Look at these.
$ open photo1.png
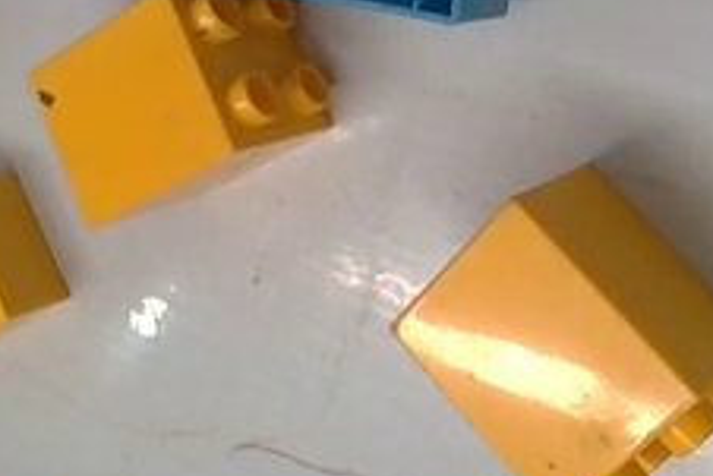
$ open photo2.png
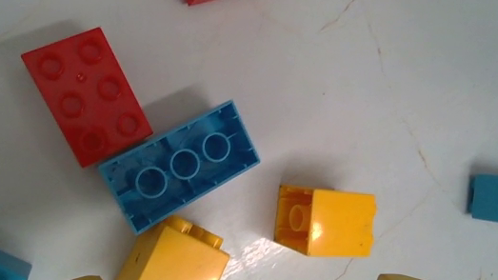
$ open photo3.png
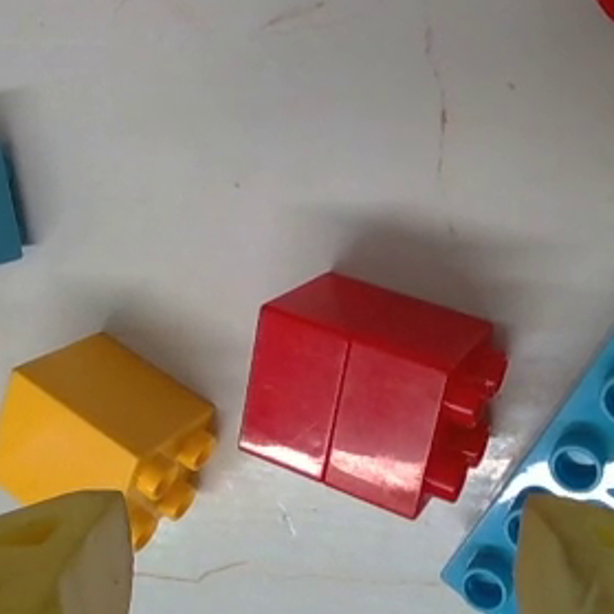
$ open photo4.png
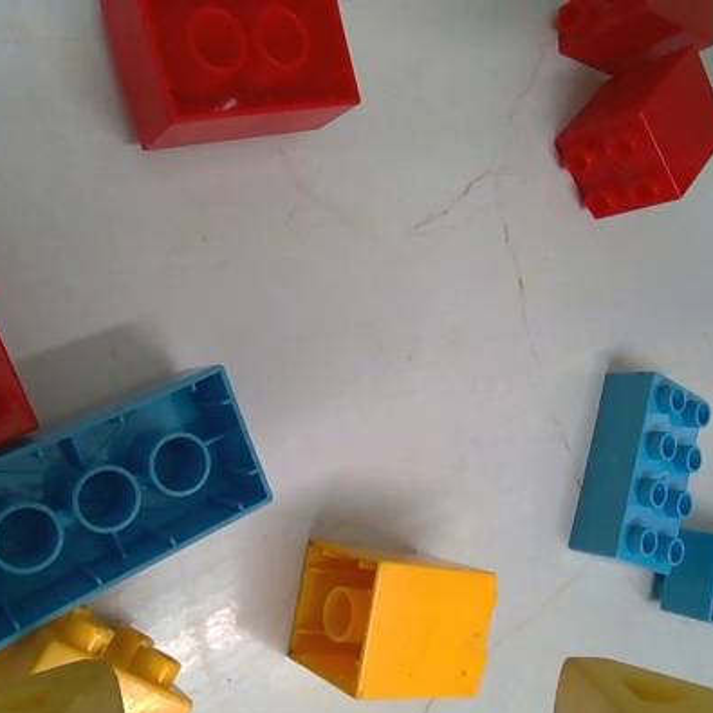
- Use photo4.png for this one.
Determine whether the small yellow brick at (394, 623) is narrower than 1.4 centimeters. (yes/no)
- no
